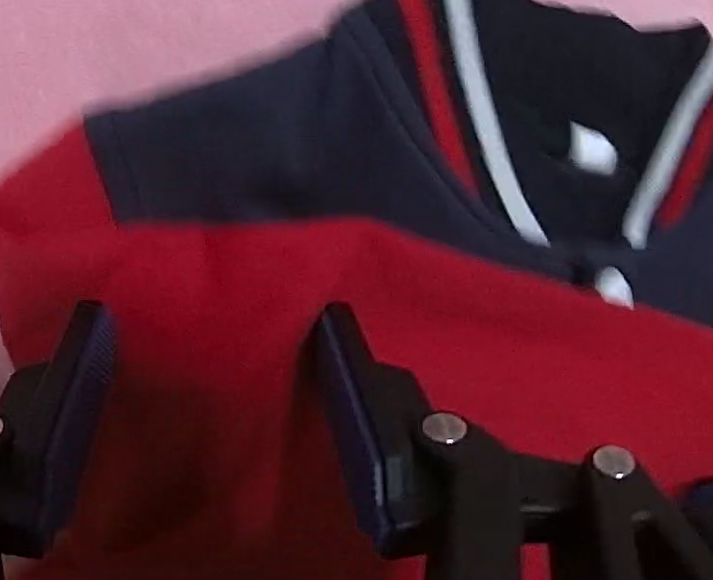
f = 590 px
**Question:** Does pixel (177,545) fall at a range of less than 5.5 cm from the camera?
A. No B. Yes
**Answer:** A

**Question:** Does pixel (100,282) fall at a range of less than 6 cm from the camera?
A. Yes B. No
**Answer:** B

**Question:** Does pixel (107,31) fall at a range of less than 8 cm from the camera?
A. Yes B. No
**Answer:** B

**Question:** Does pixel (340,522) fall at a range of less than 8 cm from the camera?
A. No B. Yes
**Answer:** A

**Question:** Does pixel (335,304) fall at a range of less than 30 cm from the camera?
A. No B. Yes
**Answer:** B

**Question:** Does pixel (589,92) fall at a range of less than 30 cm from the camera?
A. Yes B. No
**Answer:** A

